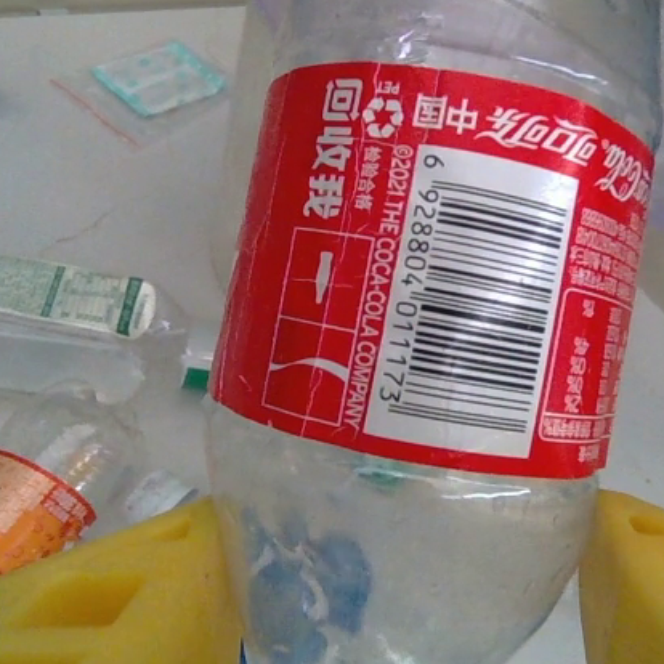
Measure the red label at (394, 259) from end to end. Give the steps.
Actual size ≈ 5.0 cm
Edge pixels: (241, 234), (632, 300)
Size in the image = √((632 - 241)² + (300 - 234)²) = 397 px
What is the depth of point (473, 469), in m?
0.069
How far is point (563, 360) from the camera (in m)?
0.073
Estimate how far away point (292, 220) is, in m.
0.072
